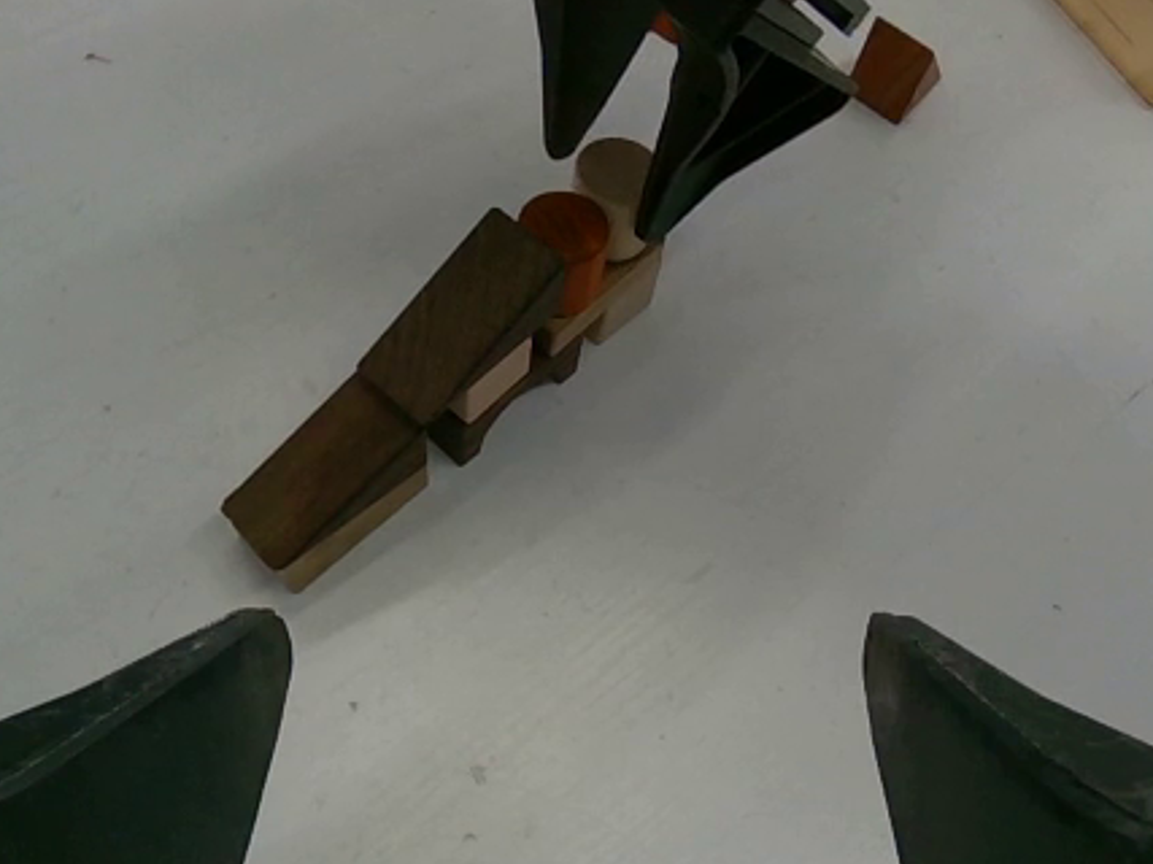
If the camera image is displayed rotated a half-turn, which side, right or left, would the wood block tower be on relative to the loose reddish wedge?
(1) left
(2) right
=> (2) right
Which should a helper touch first if told to work through the objects from right to left in this photo, the wood block tower or the loose reddish wedge?
(1) the wood block tower
(2) the loose reddish wedge
=> (2) the loose reddish wedge
